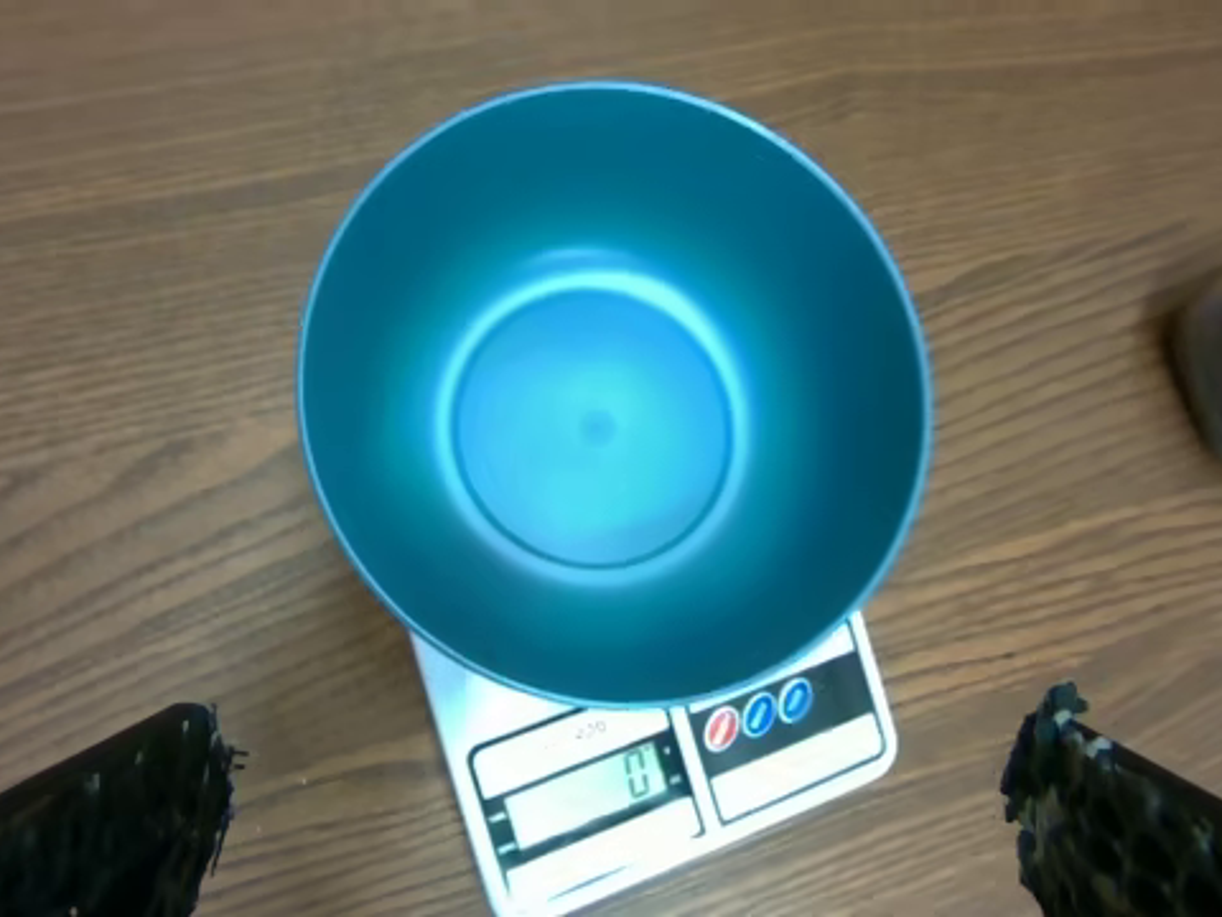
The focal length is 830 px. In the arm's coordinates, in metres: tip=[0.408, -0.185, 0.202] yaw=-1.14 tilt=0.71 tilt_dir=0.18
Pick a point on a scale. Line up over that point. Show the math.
Scale: at (795, 727)
Spot straight below the gripper: (532, 702)
Gap right in the image ≈ 0.101 m
Gap up in the image ≈ -0.013 m
Image right, in the arm's axes = (cos(yaw), sin(yaw)) = (cos(-1.14), sin(-1.14)) = (0.418, -0.909)
Image up, in the arm's axes = (-sin(yaw), cos(yaw)) = (0.909, 0.418)
Move = gap right * image right + gap up * image up = 0.101 * (0.418, -0.909) + (-0.013) * (0.909, 0.418) = (0.030, -0.097) m
Goal = tip + move = (0.408, -0.185) + (0.030, -0.097) = (0.438, -0.282) m
Length of the move = sqrt(0.030^2 + (-0.097)^2) = 0.102 m
Already lined up (within 0.02 m)? 0.102 >= 0.02, so no
